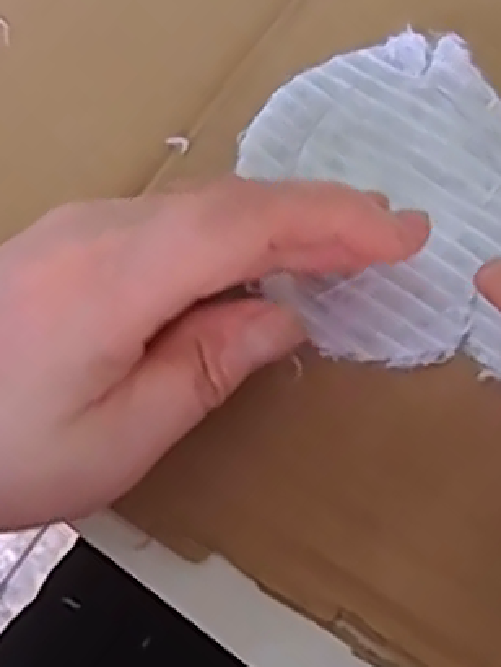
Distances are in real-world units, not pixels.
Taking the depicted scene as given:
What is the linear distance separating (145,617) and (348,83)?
26.2cm

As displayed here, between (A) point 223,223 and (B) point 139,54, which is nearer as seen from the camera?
(A) point 223,223

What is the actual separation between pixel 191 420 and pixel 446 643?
0.269 ft

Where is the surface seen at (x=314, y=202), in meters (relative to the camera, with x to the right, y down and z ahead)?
(0.014, -0.028, 0.207)

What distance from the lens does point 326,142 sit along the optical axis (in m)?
0.28

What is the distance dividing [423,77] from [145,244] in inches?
4.98

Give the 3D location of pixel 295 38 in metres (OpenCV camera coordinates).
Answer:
(0.015, -0.097, 0.310)

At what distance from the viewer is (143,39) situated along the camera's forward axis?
31.5cm

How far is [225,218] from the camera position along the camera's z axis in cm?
20.4

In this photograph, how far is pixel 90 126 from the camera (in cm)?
30.6

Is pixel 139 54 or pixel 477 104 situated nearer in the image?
pixel 477 104

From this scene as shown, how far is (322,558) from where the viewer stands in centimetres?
24.6

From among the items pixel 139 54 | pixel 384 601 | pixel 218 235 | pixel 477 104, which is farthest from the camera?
pixel 139 54

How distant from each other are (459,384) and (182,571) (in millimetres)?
87

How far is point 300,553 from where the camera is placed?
0.25 metres

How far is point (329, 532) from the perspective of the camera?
24.7 cm

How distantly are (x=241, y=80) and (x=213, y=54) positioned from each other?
0.01 meters

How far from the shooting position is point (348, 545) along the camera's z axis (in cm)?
24.5

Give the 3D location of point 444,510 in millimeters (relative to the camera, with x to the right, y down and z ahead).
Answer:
(49, 44, 244)

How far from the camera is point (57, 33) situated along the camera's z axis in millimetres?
319

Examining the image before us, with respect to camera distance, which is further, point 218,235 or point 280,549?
point 280,549

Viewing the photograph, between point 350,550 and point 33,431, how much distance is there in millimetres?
88

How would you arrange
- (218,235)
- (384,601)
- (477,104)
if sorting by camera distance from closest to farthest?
(218,235) < (384,601) < (477,104)
